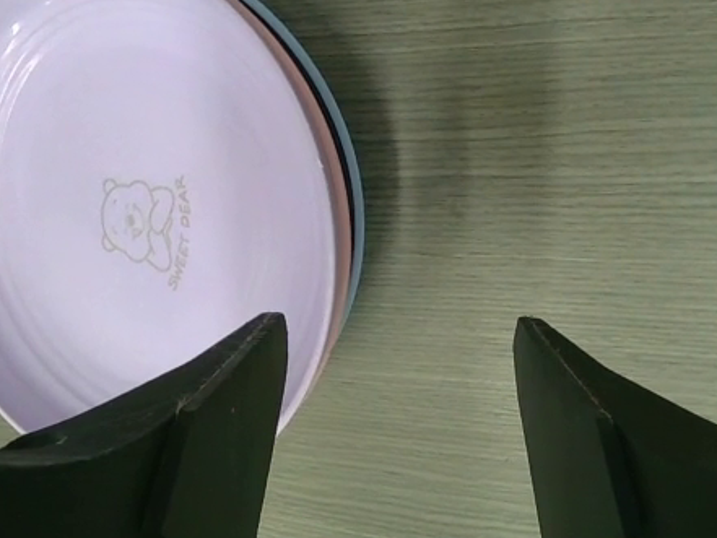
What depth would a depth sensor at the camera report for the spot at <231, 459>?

About 10.7 centimeters

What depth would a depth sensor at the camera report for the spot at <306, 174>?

About 21.3 centimeters

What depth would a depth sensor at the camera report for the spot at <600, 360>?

About 23.2 centimeters

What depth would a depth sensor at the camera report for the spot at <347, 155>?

About 21.4 centimeters

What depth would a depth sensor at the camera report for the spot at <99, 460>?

About 6.5 centimeters

